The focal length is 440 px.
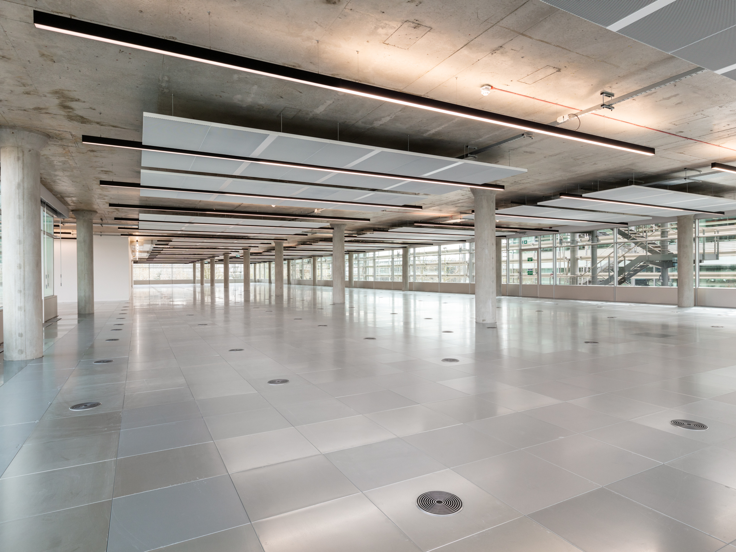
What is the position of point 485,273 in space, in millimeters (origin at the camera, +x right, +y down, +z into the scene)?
(4082, -72, 15185)

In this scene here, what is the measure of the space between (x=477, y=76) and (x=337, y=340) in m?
7.14

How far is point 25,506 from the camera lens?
3.35 m

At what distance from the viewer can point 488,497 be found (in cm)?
332

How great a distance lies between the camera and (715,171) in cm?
1326

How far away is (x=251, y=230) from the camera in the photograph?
999 inches

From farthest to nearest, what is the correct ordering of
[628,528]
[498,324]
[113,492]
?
[498,324] > [113,492] > [628,528]

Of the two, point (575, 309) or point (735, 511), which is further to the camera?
point (575, 309)

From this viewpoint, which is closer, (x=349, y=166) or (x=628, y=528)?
(x=628, y=528)

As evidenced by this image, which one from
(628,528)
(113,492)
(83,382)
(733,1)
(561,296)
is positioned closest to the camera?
(628,528)

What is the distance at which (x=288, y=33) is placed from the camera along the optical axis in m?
6.04

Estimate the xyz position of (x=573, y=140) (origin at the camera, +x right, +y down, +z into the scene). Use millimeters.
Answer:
(4529, -2989, 9617)

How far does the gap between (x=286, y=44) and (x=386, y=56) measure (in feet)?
4.89

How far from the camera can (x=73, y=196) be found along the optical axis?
1785 centimetres

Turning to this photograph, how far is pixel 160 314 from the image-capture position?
1988 cm

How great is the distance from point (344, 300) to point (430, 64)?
20.5m

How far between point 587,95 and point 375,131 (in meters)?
4.35

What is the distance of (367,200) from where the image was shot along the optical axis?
16.0m

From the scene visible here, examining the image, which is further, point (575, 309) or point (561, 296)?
point (561, 296)

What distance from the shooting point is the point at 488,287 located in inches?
597

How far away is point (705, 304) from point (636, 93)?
63.3ft

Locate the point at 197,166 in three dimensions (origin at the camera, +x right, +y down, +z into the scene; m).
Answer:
(-4.04, -2.61, 10.63)

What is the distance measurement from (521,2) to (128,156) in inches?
428
